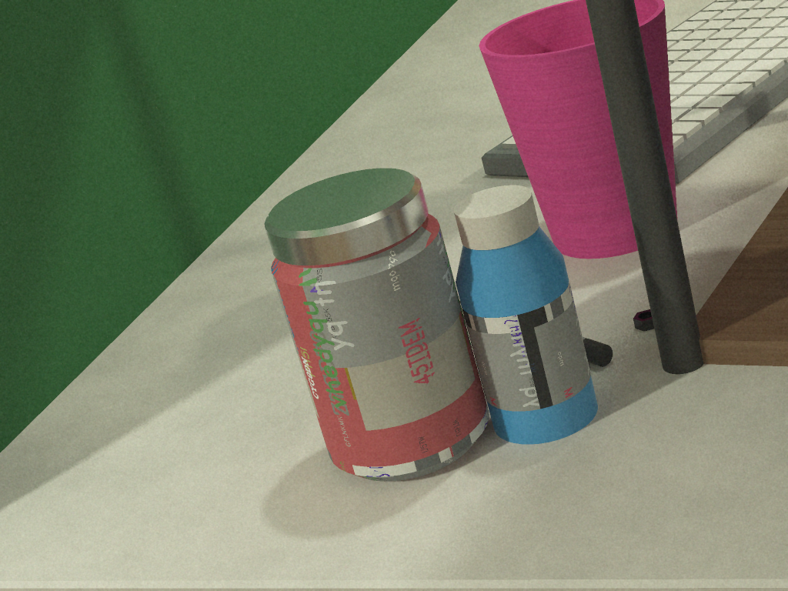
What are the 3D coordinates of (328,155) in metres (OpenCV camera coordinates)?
(-0.043, -0.091, 0.993)

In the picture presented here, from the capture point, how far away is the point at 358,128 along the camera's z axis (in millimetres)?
1033

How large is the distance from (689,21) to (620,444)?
503 millimetres

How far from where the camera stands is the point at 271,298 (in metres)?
0.80

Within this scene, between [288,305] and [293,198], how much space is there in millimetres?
44

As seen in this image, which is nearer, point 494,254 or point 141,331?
point 494,254

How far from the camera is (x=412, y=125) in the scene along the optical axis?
100.6 centimetres

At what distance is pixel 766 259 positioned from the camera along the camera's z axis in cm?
65.9

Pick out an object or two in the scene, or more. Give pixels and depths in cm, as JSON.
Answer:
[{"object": "jar", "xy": [377, 324], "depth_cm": 55.7}, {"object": "bottle", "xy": [522, 319], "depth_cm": 56.7}]

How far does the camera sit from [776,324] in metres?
0.60

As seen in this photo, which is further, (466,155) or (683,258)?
(466,155)

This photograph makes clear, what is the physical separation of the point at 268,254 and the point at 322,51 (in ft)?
0.81

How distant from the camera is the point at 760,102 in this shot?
0.84 m

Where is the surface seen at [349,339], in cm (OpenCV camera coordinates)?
(-1.6, 1.6, 56.0)

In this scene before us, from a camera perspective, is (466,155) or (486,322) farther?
(466,155)

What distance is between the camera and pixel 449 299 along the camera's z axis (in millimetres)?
575

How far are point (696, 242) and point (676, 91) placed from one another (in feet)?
0.60

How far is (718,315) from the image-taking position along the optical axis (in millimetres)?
623
